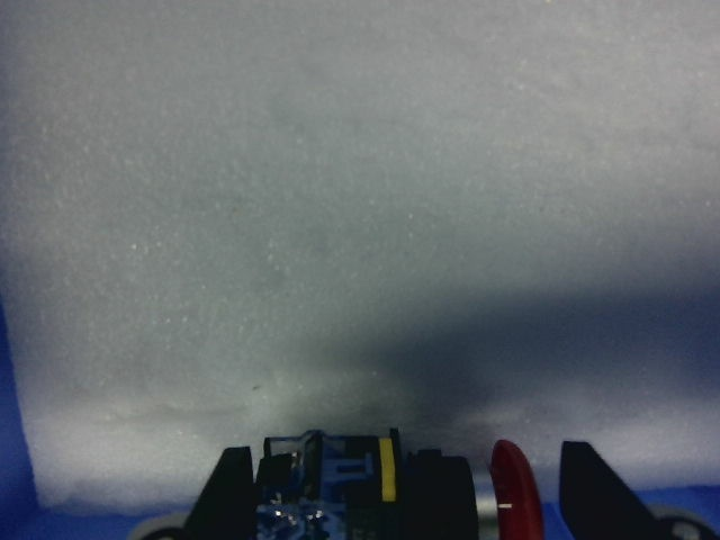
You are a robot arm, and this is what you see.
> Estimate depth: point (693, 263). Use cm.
About 15.3 centimetres.
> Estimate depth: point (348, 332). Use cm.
About 15.0 centimetres.
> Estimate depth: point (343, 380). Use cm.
About 15.5 centimetres.
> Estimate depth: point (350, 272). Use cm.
About 14.5 centimetres.
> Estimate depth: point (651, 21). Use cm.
About 13.1 centimetres.
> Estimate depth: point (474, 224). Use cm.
About 14.3 centimetres.
